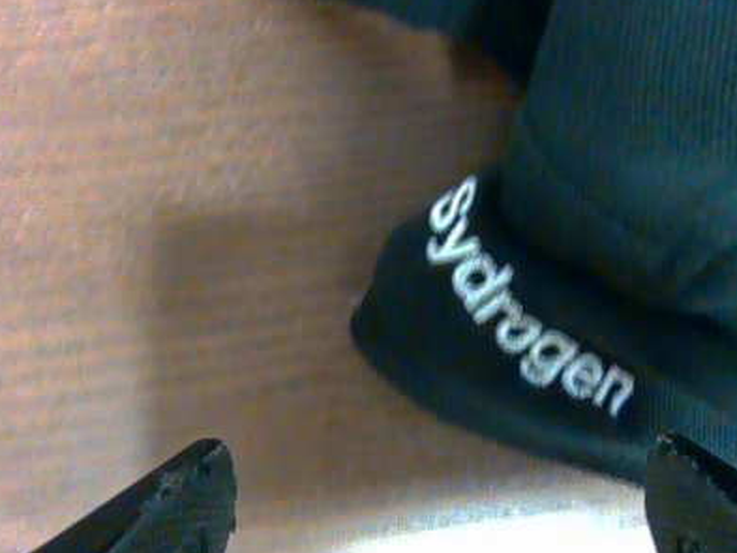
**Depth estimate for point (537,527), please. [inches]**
Roughly 4.6 inches.

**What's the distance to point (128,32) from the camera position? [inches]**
About 4.9 inches from the camera.

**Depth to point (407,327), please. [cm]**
11.3 centimetres or so.

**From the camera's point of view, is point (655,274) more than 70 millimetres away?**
yes

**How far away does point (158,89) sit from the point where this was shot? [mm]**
It's 125 millimetres away.

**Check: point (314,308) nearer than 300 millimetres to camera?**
yes

